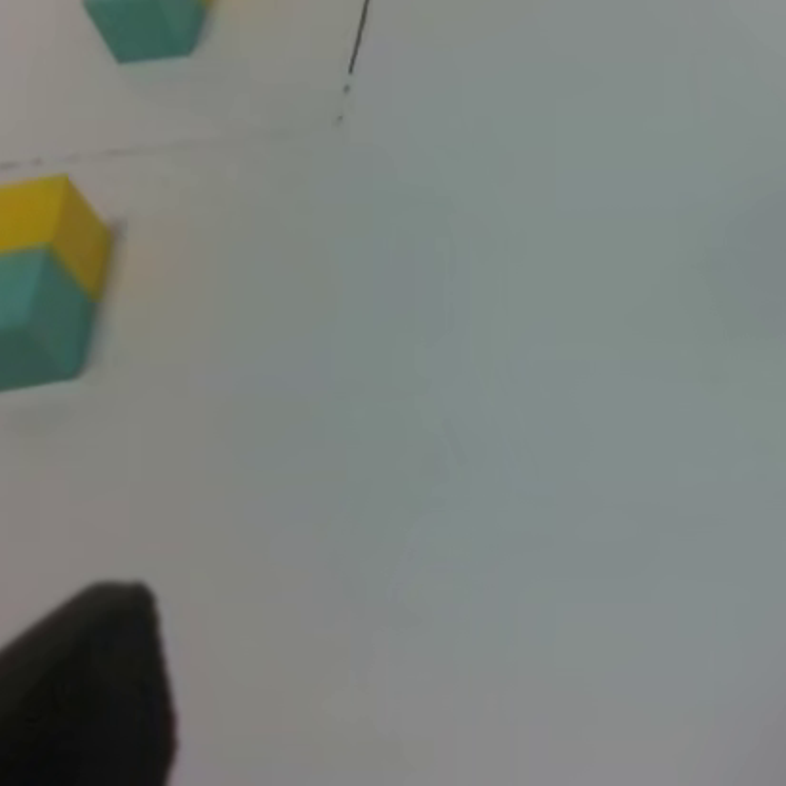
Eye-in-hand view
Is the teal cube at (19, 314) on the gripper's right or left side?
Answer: left
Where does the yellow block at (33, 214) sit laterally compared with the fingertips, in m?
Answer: left by 0.208 m
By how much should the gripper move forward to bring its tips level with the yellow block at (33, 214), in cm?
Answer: 36.9 cm
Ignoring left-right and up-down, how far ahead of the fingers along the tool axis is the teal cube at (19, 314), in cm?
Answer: 32.3 cm
